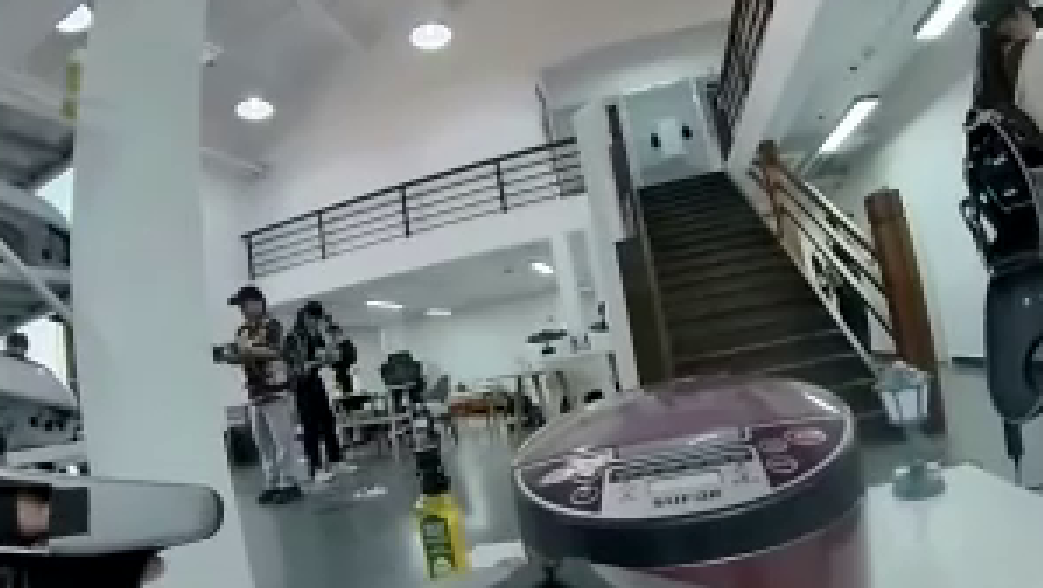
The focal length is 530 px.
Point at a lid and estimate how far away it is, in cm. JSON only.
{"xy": [722, 467], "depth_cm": 27.4}
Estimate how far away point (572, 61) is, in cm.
721.8
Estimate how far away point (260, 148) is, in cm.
804.7
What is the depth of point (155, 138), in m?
1.078
